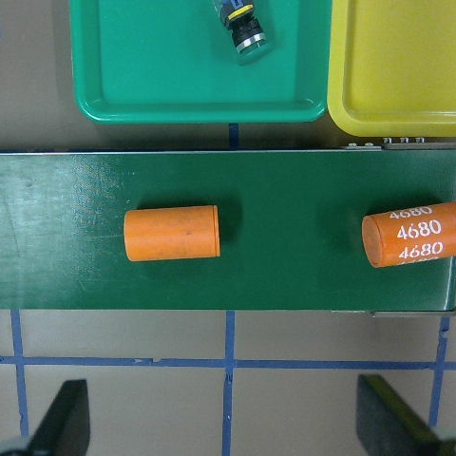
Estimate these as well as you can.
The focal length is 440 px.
Figure out whether the orange cylinder at 171,233 lies left or right of the hand. Format: JSON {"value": "left"}
If the end effector travels 29 cm straight along where it's pointed, does it stop short of the orange cylinder at 171,233? Format: JSON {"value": false}
